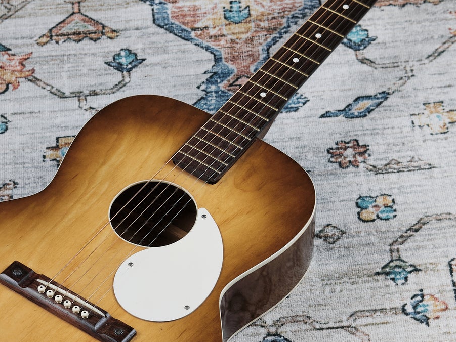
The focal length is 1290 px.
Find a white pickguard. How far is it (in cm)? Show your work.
Pixel: (171, 274)
Edges: (125, 309), (221, 237)
Size in the image = √((221 − 125)² + (309 − 237)²) = 120 px
Physical size ≈ 11.8 cm
Distance from the camera = focal length × physical size / size in the image = 1290 × 11.8 / 120 = 126.9 cm
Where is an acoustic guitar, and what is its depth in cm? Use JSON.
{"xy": [111, 292], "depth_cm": 125.8}
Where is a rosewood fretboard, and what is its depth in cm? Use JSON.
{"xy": [294, 60], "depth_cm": 144.3}
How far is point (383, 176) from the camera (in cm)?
152.1
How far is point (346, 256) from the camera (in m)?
1.461
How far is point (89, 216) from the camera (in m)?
1.316
